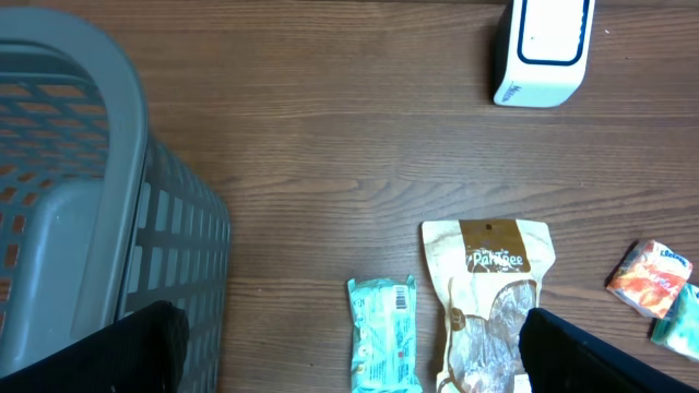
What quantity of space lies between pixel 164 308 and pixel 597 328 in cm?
47.7

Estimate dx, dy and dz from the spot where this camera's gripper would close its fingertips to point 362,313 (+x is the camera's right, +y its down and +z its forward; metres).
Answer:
(0.013, 0.094, 0.297)

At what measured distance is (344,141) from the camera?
0.451m

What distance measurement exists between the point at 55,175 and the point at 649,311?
2.163 ft

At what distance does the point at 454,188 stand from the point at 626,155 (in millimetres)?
224

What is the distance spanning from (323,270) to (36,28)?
335mm

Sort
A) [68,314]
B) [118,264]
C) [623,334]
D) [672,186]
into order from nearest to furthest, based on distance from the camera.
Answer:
[118,264]
[68,314]
[623,334]
[672,186]

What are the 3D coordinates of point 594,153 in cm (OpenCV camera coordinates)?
(30.7, -5.7, 44.4)

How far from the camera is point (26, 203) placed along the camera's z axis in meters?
0.364

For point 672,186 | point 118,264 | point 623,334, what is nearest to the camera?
point 118,264

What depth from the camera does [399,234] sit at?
0.429 meters

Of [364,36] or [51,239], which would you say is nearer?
[51,239]

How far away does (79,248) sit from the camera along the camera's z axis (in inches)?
15.19

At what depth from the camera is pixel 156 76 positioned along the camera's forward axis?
47.0 cm

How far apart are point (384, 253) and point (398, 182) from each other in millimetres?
89

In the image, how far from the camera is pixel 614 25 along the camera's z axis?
0.475 m

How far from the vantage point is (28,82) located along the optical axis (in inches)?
7.52

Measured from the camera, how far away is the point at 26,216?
1.211ft

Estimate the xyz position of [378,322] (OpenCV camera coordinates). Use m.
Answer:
(0.030, 0.137, 0.389)

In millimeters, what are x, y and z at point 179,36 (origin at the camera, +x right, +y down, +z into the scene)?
(-234, -221, 480)

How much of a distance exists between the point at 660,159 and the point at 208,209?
0.536 m

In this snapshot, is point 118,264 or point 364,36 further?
point 364,36

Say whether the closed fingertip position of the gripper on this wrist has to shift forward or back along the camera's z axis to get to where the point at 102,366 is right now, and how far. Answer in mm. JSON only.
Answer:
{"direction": "back", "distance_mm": 28}

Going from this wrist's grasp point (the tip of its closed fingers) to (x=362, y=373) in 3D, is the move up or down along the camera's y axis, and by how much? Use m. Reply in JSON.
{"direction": "down", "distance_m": 0.152}

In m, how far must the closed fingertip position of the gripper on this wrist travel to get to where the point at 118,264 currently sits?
0.093

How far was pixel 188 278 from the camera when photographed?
10.70 inches
